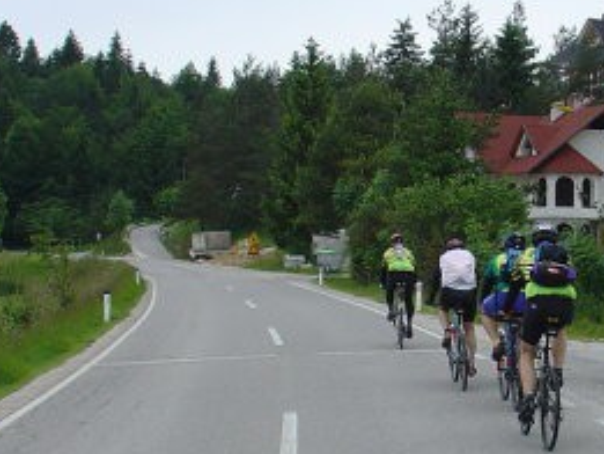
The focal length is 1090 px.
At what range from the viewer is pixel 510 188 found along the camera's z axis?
3598 cm

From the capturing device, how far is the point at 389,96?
63.9m

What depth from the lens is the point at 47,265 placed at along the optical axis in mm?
35550

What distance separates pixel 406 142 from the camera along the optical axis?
46.8 metres

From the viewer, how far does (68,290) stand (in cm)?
3101

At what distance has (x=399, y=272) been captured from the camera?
63.2ft

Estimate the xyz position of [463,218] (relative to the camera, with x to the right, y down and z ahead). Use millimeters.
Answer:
(5051, -271, 34080)

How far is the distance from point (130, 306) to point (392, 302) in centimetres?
1735

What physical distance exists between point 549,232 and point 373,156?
5114cm

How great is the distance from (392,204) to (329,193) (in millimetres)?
24820

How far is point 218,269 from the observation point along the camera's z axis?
75122 mm

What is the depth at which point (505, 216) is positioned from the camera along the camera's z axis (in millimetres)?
34057

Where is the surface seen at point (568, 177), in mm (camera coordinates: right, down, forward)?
(16181, -3108, 65898)

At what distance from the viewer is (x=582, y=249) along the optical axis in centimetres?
2446

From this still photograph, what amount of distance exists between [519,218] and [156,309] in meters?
11.5

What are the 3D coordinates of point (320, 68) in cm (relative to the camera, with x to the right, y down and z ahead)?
(144, -1110, 7930)
